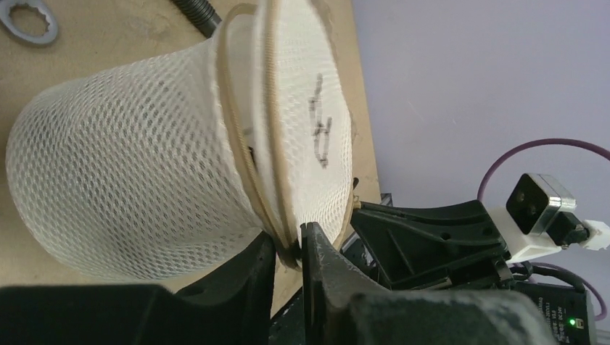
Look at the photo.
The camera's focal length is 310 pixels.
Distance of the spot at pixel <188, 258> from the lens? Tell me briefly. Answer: Depth: 14.7 centimetres.
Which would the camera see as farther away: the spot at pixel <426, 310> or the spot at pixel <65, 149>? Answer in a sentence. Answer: I'd go with the spot at pixel <65, 149>.
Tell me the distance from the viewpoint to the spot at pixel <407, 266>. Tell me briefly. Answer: 26.1 centimetres, roughly.
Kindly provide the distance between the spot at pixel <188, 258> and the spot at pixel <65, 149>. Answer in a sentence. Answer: That's roughly 7.2 centimetres.
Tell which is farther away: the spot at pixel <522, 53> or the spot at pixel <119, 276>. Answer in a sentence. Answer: That would be the spot at pixel <522, 53>.
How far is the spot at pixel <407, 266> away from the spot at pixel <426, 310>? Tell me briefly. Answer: Somewhere around 24.9 centimetres.
